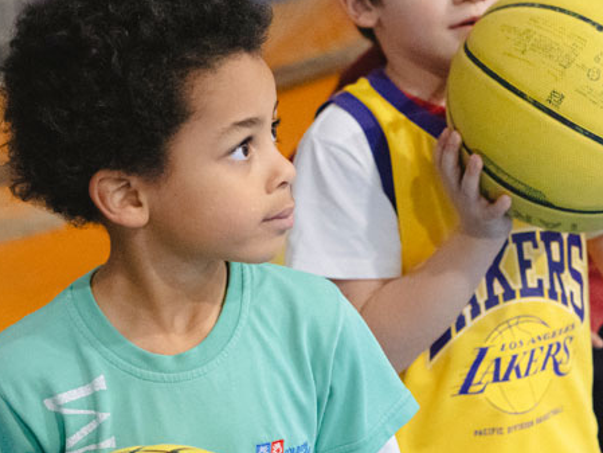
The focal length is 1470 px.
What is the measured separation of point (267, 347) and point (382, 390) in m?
0.15

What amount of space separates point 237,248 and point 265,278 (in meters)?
0.10

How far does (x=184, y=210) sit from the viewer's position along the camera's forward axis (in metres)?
1.57

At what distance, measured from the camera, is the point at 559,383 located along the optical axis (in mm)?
1993

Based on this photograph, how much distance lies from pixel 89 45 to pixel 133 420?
1.28 feet

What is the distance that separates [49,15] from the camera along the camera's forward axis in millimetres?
1559

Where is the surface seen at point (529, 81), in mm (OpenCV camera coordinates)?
(280, -178, 1785)

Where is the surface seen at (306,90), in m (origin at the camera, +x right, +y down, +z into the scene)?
(0.02, -0.57, 6.22)

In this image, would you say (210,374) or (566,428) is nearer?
(210,374)

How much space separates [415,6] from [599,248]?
1.46 feet

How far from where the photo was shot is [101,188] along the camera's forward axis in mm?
1600

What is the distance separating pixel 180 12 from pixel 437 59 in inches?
21.7

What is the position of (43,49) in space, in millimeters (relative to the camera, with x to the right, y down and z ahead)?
(-268, -185, 1554)

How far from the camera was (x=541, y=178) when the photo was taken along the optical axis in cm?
179

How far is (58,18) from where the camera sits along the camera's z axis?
1549 mm

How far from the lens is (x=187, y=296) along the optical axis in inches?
63.8

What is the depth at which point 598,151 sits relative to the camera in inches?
70.2

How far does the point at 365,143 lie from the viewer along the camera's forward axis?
76.7 inches

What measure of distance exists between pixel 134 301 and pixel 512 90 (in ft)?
1.75

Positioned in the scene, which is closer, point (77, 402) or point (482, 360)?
point (77, 402)

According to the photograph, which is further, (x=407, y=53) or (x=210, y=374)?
(x=407, y=53)
